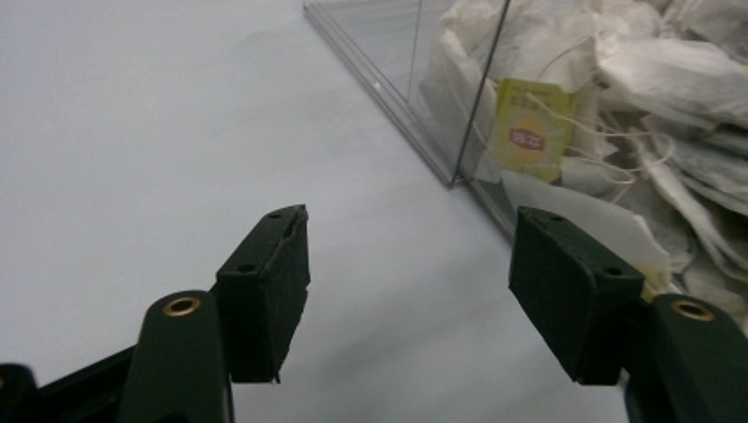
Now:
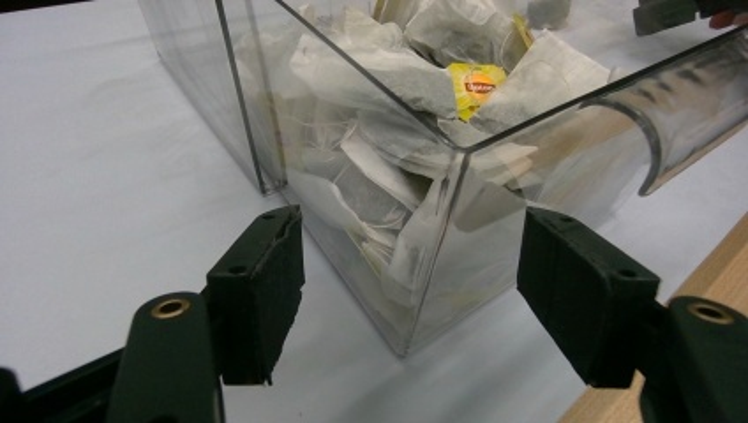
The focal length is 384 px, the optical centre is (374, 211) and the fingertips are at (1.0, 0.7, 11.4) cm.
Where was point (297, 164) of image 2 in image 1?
[546, 173]
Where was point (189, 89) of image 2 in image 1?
[345, 50]
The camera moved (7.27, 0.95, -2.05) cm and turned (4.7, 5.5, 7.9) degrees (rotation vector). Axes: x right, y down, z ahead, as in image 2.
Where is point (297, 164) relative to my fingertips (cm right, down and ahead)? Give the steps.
In image 1: (546, 173)
Lens distortion: small
Corrected for the turn = (546, 173) rotated by (-4.7, -5.5, -7.9) degrees = (498, 186)
Shift in x = 498 - 297 = 201 px
Pixels from centre = 498 - 374 = 124 px
Depth = (focal length · move right - pixels from centre · move ahead) / shift = (384 · 7.27 - 124 · (-2.05)) / 201 = (2791.68 - (-254.2)) / 201 = 3045.88 / 201 = 15.2 cm
Right of the camera = (x - centre x) · depth / focal length = (297 - 374) · 15.2 / 384 = -3.0 cm
Down from the camera = (y - centre y) · depth / focal length = (164 - 211) · 15.2 / 384 = -1.9 cm
From the fingertips = (right, down, depth) - fingertips = (-3.0, -1.9, 15.2) - (1.0, 0.7, 11.4) = (-4.0, -2.6, 3.8) cm
Between the fingers? no
